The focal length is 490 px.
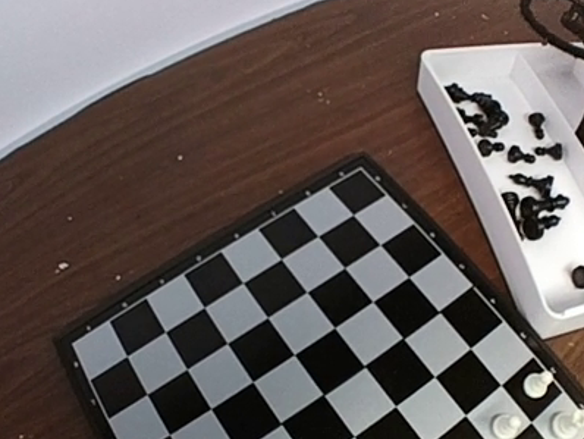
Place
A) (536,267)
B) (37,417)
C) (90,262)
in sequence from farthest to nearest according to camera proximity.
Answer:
(90,262), (536,267), (37,417)

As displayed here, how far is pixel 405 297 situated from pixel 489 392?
0.09 meters

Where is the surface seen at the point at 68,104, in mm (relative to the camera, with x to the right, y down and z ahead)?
(-244, -130, 498)

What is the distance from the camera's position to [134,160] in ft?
1.42

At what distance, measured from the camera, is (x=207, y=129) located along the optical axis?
1.463 ft

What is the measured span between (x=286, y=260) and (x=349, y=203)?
6.6cm

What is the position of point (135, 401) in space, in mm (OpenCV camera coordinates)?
(-102, 117, 294)

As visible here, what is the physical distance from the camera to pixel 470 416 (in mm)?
272

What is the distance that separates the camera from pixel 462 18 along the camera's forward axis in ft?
1.73

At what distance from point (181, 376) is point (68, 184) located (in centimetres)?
22.9

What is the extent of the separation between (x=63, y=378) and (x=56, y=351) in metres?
0.02

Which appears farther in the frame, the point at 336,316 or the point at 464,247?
the point at 464,247

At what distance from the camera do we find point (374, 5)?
548 millimetres

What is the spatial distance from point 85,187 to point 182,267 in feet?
0.48

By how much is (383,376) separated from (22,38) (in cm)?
44.4

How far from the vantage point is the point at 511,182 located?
0.38 m

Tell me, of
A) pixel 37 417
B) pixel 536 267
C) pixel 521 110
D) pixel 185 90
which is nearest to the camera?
pixel 37 417

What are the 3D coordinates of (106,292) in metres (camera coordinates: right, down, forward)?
(-0.143, 0.055, 0.359)

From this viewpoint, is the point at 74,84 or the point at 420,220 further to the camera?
the point at 74,84

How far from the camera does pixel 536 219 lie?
348 millimetres

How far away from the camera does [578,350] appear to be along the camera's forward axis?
0.998 feet

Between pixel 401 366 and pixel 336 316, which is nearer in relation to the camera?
pixel 401 366

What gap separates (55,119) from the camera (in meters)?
0.49
